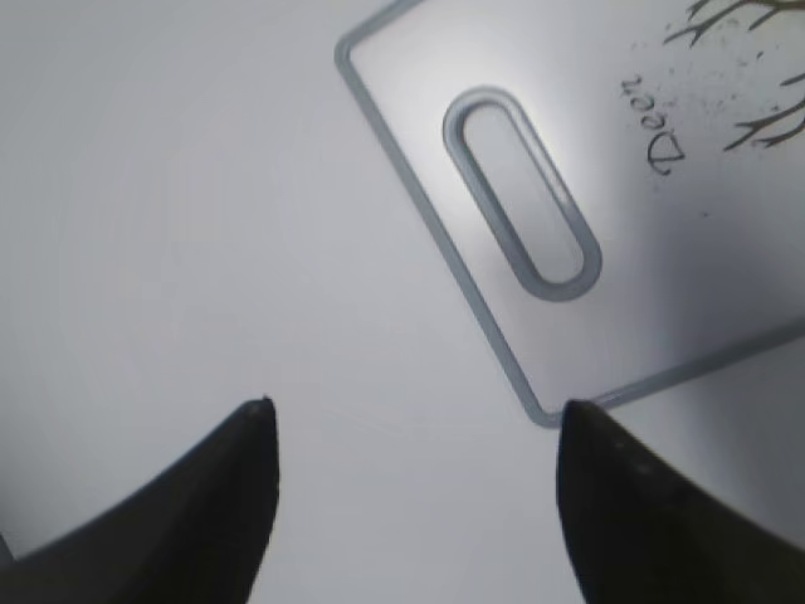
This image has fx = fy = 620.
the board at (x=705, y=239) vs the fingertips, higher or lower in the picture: Higher.
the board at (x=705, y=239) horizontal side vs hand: Right.
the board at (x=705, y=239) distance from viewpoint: 10.8 inches.
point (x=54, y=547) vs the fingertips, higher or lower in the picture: Lower.
